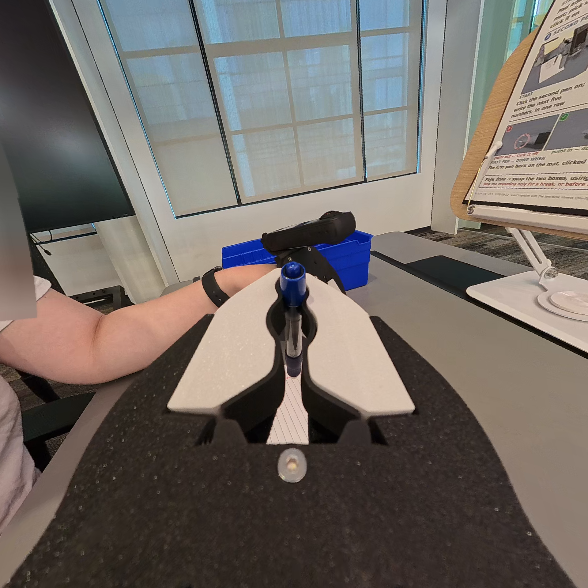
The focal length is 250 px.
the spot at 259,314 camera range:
0.09 m
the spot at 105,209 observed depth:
1.38 m
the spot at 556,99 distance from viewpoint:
0.28 m
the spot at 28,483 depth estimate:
0.29 m
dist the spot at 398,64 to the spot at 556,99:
3.42 m
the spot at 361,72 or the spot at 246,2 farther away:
the spot at 361,72
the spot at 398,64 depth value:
2.69 m
